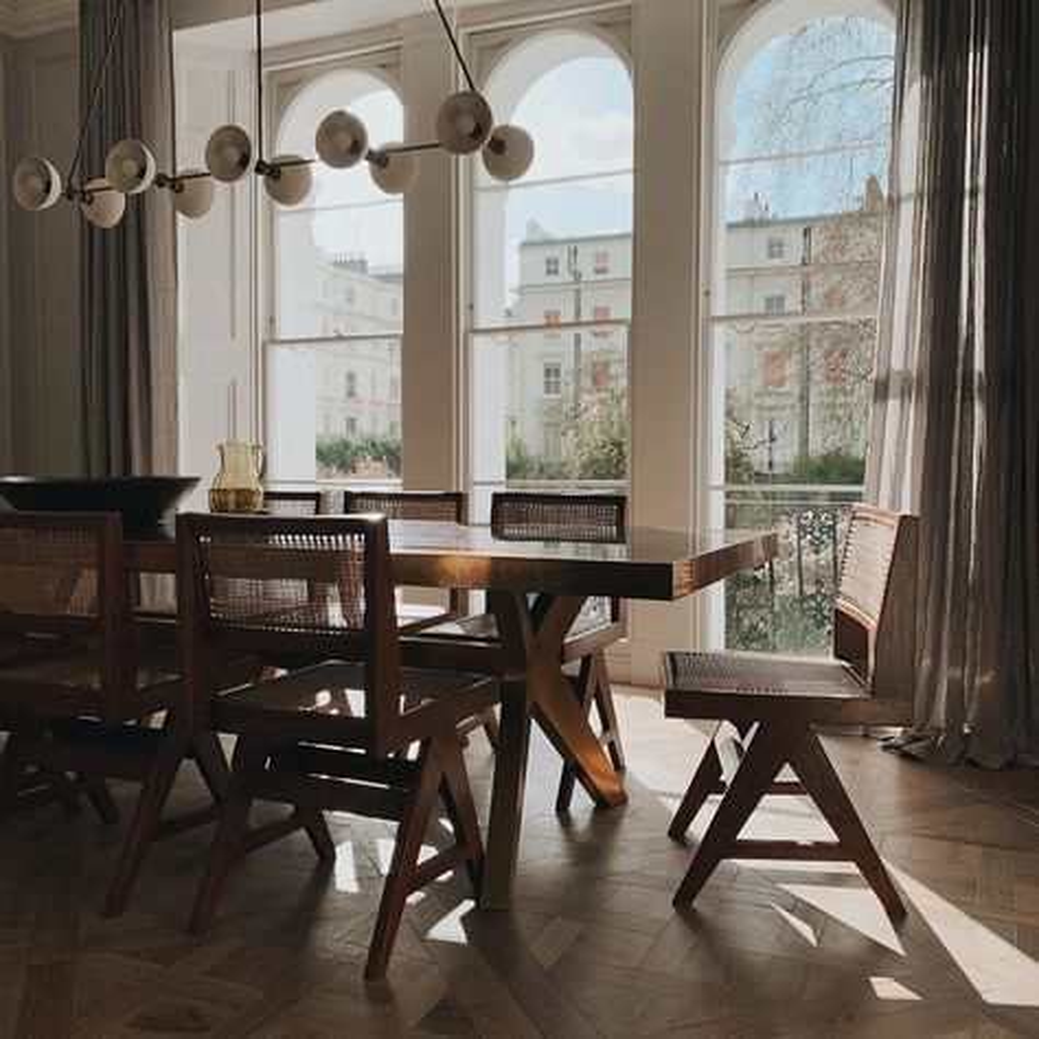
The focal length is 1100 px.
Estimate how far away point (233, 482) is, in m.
3.09
